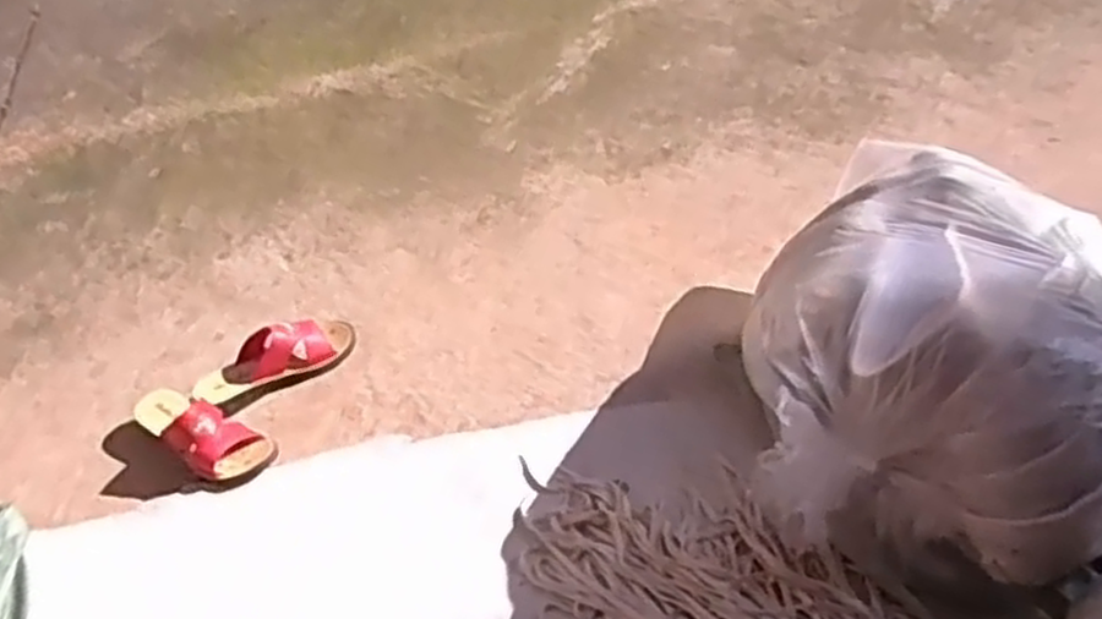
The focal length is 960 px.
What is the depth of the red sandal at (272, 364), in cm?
136.2
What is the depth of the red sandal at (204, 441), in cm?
127.3
